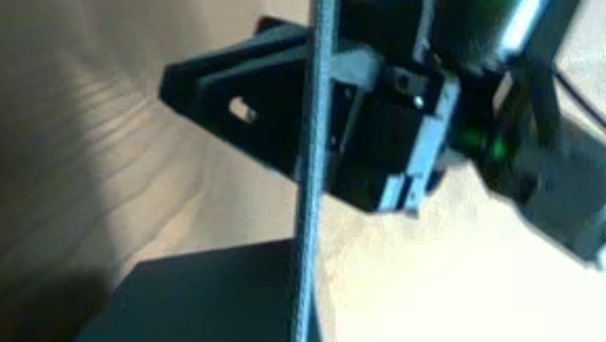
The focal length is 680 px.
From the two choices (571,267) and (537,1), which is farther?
(571,267)

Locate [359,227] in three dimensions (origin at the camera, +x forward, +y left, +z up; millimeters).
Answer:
(1021, -79, -82)

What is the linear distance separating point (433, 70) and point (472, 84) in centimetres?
8.1

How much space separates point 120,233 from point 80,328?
6.3 cm

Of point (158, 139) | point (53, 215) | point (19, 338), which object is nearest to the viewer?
point (19, 338)

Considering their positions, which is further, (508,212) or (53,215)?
(508,212)

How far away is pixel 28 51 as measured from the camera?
0.261 metres

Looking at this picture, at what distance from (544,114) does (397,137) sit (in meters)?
0.117

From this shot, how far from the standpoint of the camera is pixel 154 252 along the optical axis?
0.356m

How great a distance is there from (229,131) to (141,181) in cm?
9.5

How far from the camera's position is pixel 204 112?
27.6 centimetres

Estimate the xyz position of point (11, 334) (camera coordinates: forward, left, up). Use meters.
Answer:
(0.215, 0.096, -0.054)

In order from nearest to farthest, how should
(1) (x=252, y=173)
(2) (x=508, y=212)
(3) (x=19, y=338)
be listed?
(3) (x=19, y=338) → (1) (x=252, y=173) → (2) (x=508, y=212)

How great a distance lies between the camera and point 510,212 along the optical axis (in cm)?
99.7

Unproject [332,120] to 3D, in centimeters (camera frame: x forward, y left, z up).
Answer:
(29.0, -1.1, 2.1)

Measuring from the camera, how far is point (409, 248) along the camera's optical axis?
3.358 feet

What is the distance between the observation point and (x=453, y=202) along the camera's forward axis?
0.998m

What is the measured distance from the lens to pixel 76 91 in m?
0.299

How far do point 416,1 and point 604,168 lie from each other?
0.151 meters

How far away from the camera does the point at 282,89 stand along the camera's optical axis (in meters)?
0.287

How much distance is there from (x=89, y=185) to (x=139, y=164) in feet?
0.219

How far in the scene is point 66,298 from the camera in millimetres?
256

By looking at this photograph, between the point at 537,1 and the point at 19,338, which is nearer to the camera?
the point at 19,338
